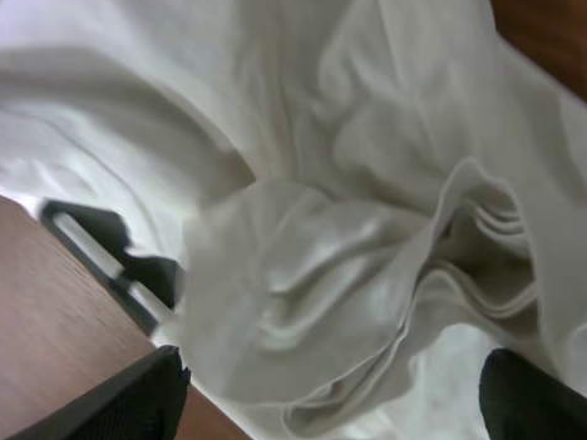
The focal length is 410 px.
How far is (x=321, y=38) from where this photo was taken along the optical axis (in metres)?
0.14

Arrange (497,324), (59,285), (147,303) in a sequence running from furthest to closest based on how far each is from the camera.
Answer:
(59,285), (147,303), (497,324)

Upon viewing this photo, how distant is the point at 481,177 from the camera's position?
127 millimetres

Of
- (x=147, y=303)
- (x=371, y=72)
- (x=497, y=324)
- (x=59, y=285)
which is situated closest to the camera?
(x=497, y=324)

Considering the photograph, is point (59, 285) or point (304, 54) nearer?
point (304, 54)

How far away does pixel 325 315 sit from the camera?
0.404 ft

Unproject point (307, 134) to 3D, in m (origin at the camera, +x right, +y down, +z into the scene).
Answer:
(0.005, -0.029, 0.140)

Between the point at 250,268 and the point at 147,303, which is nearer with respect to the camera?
the point at 250,268

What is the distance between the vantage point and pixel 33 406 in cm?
24.7

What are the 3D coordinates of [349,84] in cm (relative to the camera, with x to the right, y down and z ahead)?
(1.9, -4.7, 13.9)

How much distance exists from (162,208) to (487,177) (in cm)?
11.4

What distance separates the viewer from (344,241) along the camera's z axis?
123mm

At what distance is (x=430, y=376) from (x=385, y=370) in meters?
0.02

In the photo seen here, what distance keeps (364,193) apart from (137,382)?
0.303ft

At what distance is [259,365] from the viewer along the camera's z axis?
12.3 cm

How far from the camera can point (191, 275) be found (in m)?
0.12

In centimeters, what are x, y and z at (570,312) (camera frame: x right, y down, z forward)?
(7.8, 2.6, 10.7)

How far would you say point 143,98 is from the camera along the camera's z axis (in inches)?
5.93

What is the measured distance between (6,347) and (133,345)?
0.09 m

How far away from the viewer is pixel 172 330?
0.624ft

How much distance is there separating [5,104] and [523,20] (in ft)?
0.60

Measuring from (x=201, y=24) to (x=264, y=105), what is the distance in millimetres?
33

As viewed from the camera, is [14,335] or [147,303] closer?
[147,303]
